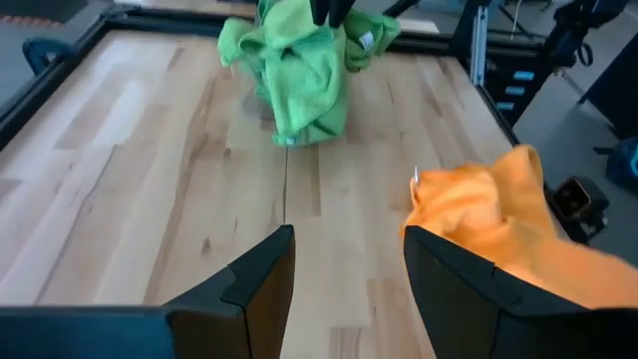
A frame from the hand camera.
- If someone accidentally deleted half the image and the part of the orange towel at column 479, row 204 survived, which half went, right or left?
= left
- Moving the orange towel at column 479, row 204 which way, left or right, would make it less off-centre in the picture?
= left
